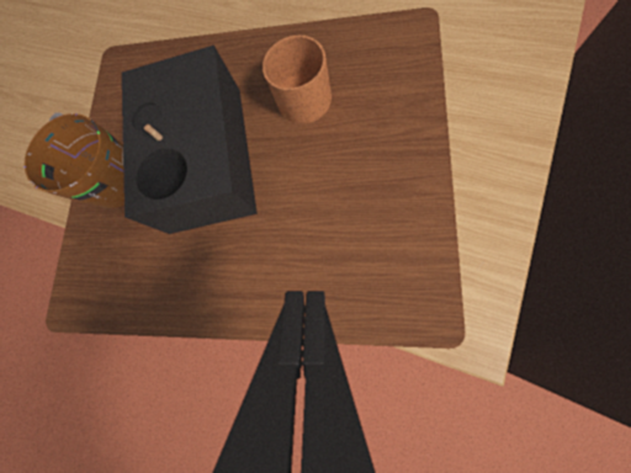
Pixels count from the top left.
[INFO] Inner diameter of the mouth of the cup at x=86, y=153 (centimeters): 8.5 centimetres
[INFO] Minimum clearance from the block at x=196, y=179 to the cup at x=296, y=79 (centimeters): 4.5 centimetres
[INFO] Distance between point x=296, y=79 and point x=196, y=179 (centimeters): 18.0 centimetres
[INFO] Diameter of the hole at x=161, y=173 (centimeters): 5.3 centimetres
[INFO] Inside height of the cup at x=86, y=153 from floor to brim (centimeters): 6.9 centimetres
